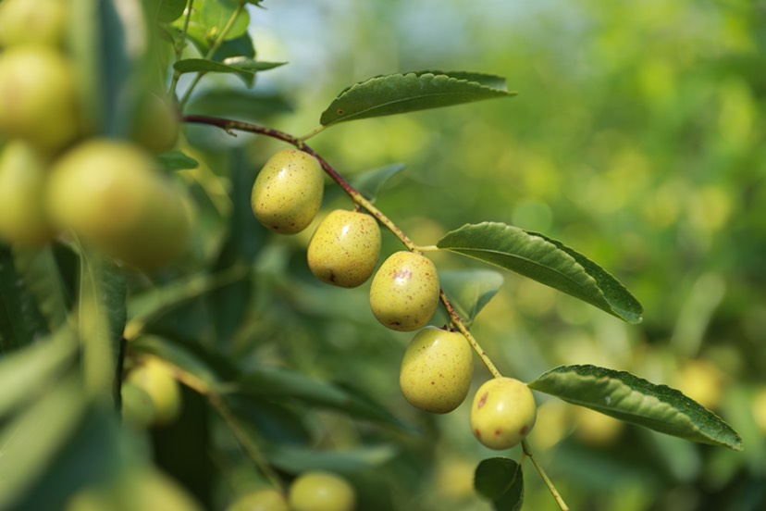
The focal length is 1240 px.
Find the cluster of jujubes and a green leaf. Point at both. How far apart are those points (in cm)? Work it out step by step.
Cluster of jujubes: pixel (390, 299), depth ≈ 38.5 cm
Green leaf: pixel (638, 404), depth ≈ 37.3 cm
Difference across the image ≈ 8.1 cm
Depth difference = 38.5 - 37.3 = 1.2 cm
Total distance = sqrt(difference across the image^2 + depth difference^2) = sqrt(8.1^2 + 1.2^2) = 8.2 cm
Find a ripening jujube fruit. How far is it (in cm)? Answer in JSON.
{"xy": [119, 202], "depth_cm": 27.9}
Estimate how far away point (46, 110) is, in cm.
29.1
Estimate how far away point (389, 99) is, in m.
0.41
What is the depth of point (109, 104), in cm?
28.9
